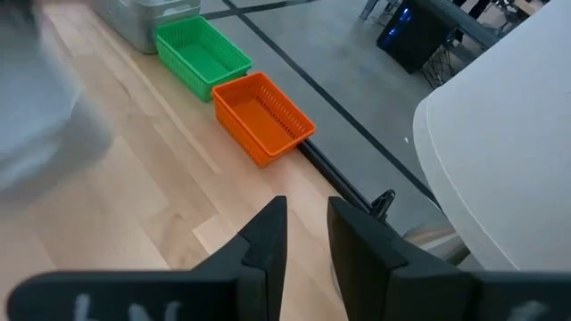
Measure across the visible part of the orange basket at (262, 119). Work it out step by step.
Real size ≈ 12.2 cm
Edge pixels: (232, 137), (283, 93)
Apparent size = √((283 - 232)² + (137 - 93)²) = 67 px
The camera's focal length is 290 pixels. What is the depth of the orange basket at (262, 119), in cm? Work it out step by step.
Depth = focal length · real size / apparent size = 290 · 12.2 / 67 = 52.8 cm
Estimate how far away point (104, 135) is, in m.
0.428
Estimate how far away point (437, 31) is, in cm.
232.3
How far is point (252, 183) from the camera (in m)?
0.469
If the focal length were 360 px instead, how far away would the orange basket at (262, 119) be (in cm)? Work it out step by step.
Depth = focal length · real size / apparent size = 360 · 12.2 / 67 = 65.6 cm
